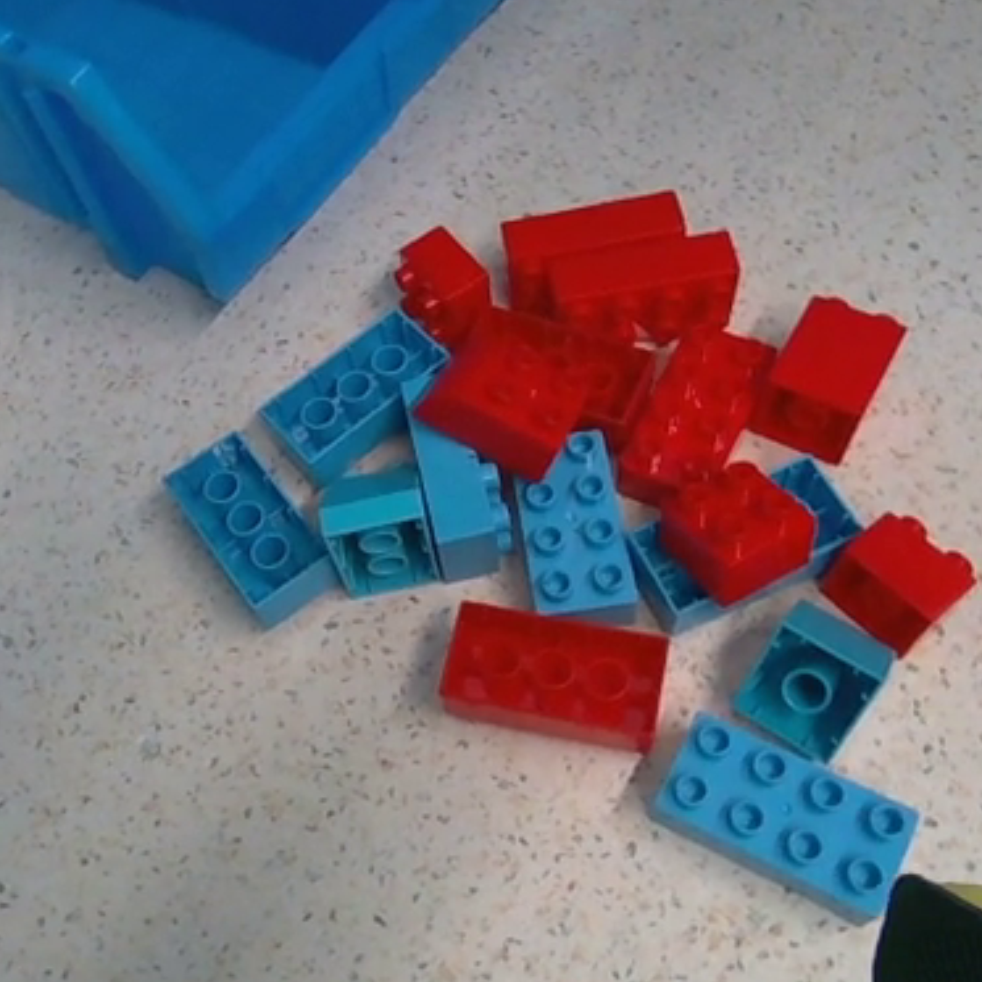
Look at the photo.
Looking down the gripper's axis, the fingertips are behind the light blue brick located at x=333, y=414 by 286 millimeters.
From the lens, the red lego located at x=567, y=677 is about 304 millimeters away.
I need to move sideways to line up with the light blue lego located at x=743, y=796, and the move is 99 millimeters to the right.
Along where the gripper points, the separation between its tips and the light blue lego located at x=743, y=796 is 157 millimeters.
For alignment with the red lego located at x=567, y=677, the direction of travel is right.
The side-to-side move that centers the gripper on the light blue brick located at x=333, y=414 is 20 millimeters to the left.
